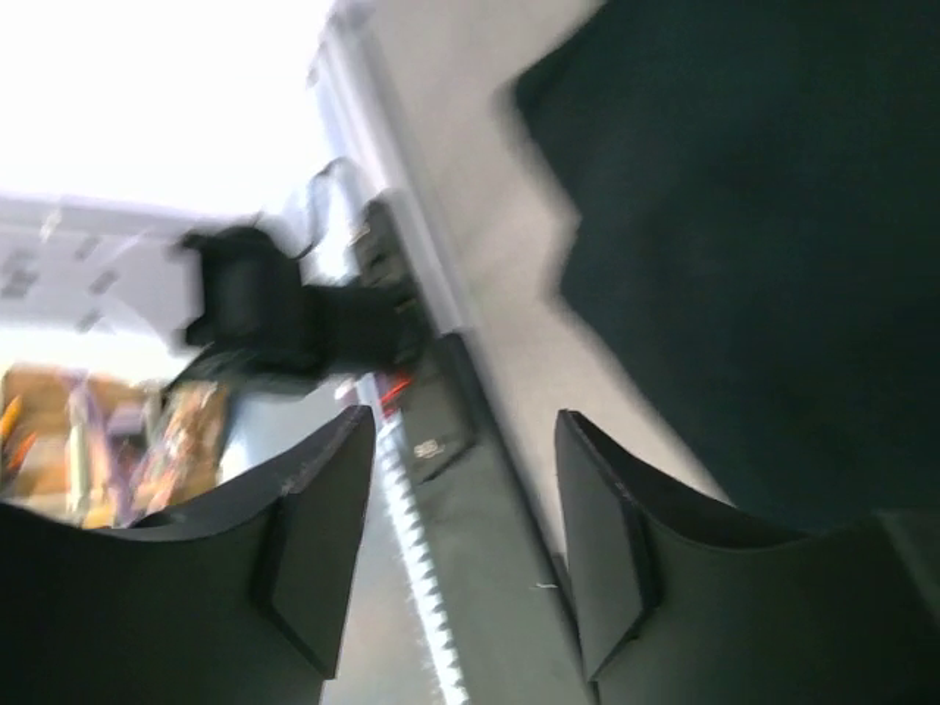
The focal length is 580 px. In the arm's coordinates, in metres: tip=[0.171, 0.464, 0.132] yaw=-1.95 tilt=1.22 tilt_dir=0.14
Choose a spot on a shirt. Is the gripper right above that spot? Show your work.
Shirt: pixel (763, 221)
Spot straight below the gripper: (705, 415)
Offset right in the picture ≈ 0.027 m
Offset up in the picture ≈ 0.067 m
Picture right, in the arm's axes = (cos(yaw), sin(yaw)) = (cos(-1.95), sin(-1.95)) = (-0.370, -0.929)
Picture up, in the arm's axes = (-sin(yaw), cos(yaw)) = (0.929, -0.370)
Move = offset right · picture right + offset up · picture up = 0.027 · (-0.370, -0.929) + 0.067 · (0.929, -0.370) = (0.052, -0.050) m
Goal = tip + move = (0.171, 0.464) + (0.052, -0.050) = (0.223, 0.414) m
Length of the move = √(0.052² + (-0.050)²) = 0.072 m
Lined up (within 0.02 m)? 0.072 ≥ 0.02, so no
